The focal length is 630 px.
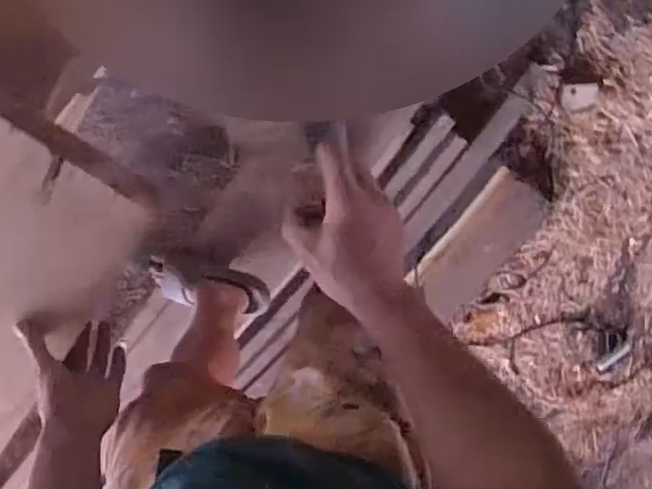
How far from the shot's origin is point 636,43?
4.398 ft

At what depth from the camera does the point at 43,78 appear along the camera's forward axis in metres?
0.472

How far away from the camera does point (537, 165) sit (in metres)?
1.462

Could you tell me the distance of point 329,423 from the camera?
536 millimetres

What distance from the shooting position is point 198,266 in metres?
1.316

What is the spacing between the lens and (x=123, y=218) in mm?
524

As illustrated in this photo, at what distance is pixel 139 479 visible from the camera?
0.593m

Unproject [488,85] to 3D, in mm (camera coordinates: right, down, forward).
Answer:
(376, -330, 1316)

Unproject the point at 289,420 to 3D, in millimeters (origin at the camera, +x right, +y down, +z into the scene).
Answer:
(-27, 157, 551)

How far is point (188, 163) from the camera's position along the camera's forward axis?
1.391 metres

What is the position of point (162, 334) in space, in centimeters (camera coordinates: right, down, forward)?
(-36.3, 20.5, 136.4)

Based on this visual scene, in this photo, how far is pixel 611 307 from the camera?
169.6 centimetres
